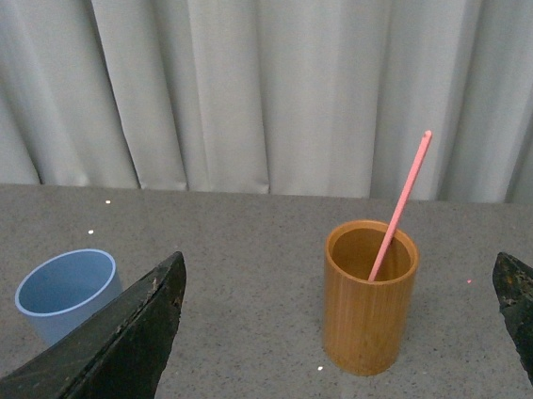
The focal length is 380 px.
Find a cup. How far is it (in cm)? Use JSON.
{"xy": [364, 311], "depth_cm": 31.3}
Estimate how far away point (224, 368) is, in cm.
36.8
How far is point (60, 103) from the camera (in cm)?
57.0
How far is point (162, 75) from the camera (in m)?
0.544
